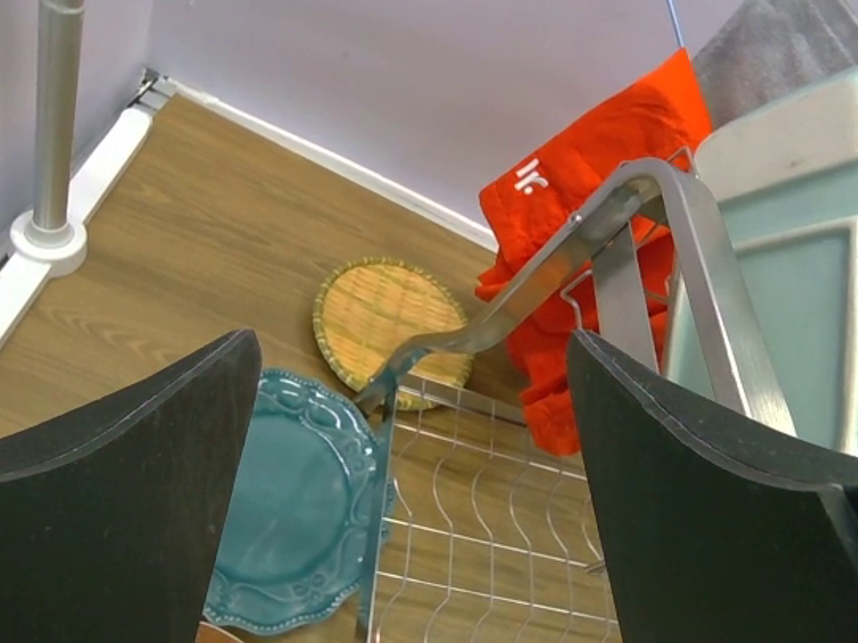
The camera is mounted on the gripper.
[request] Which side of the frame should the arm head for if it wants to avoid the orange-red cloth at (657, 118): right or left?
[reply] left
[request] If this photo were printed on thin paper, held up to a light and viewed from the back, on which side would the orange-red cloth at (657, 118) be: left or right?
[reply] left
